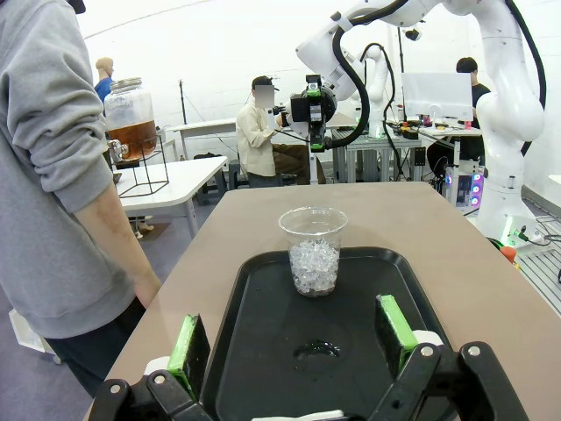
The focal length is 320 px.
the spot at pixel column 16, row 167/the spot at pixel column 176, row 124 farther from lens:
The spot at pixel column 176, row 124
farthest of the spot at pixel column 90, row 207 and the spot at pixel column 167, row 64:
The spot at pixel column 167, row 64
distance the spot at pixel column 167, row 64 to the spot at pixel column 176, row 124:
0.80 meters
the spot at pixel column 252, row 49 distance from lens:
3.43 meters
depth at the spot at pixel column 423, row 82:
2.23 meters
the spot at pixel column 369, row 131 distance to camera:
2.41 meters
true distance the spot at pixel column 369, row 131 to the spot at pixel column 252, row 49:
1.95 meters
